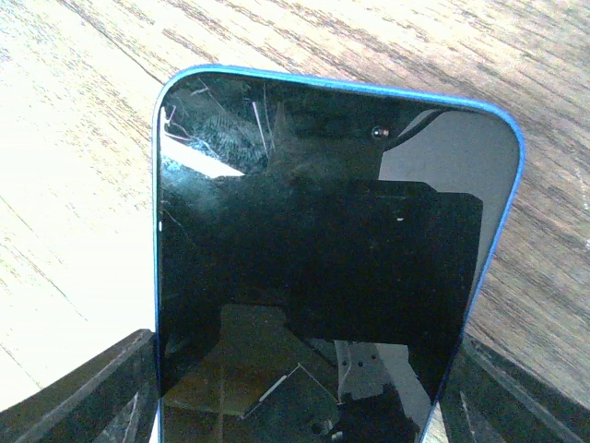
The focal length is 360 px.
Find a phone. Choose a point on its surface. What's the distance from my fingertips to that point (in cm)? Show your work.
Where the fingertips would meet: pixel (299, 351), depth ≈ 9.5 cm
Phone: pixel (330, 212), depth ≈ 7.6 cm
Ahead = object depth - fingertip depth = 7.6 - 9.5 = -1.9 cm
Right of the fingertips ≈ 0.6 cm
Down from the fingertips ≈ -3.6 cm
Total distance = √(ahead² + right² + down²) = √((-1.9)² + 0.6² + (-3.6)²) = 4.1 cm
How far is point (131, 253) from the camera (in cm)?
14.4
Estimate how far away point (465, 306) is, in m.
0.082
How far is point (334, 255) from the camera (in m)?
0.080
